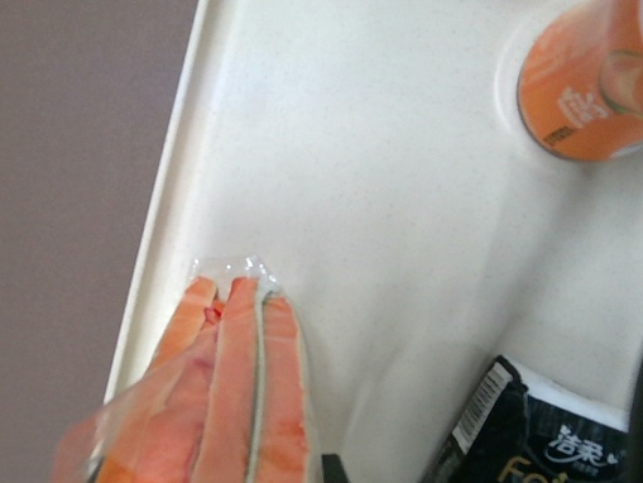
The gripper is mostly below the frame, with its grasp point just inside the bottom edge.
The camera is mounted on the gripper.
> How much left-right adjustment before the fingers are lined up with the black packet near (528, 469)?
Right: 9.8 cm
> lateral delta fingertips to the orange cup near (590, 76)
Right: 9.8 cm
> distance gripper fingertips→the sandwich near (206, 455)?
4.8 cm
